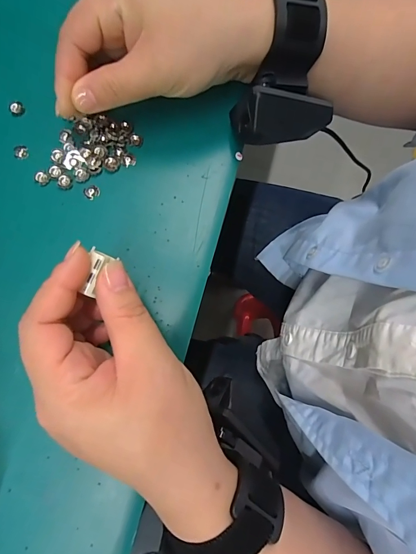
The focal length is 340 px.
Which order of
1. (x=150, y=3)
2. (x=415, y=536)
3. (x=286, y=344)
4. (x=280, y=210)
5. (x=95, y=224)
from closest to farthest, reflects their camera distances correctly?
1. (x=415, y=536)
2. (x=150, y=3)
3. (x=95, y=224)
4. (x=286, y=344)
5. (x=280, y=210)

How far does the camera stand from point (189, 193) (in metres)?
0.241

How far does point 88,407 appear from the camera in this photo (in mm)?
141

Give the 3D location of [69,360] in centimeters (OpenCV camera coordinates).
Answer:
(-5.9, 3.6, 14.6)

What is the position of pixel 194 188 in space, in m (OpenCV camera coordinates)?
(-0.009, -0.062, 0.241)

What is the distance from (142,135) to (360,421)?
234 millimetres

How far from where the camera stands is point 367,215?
26.5cm

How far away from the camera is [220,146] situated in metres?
0.245

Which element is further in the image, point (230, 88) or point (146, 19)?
point (230, 88)

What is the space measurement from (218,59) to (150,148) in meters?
0.075

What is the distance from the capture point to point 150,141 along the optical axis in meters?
0.247

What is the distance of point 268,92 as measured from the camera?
21.6 centimetres

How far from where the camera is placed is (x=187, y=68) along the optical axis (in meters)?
0.198

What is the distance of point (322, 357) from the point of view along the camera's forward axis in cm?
25.6

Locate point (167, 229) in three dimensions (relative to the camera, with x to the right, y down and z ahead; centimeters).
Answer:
(-2.8, -3.3, 23.5)

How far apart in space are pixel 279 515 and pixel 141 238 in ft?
0.586

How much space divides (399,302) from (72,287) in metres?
0.168

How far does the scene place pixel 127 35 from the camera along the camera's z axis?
7.62 inches

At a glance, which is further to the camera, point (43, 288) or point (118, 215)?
point (118, 215)

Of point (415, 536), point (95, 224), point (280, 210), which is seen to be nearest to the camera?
point (415, 536)

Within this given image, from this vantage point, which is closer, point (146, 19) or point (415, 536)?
point (415, 536)

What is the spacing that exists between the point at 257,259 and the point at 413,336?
0.301m
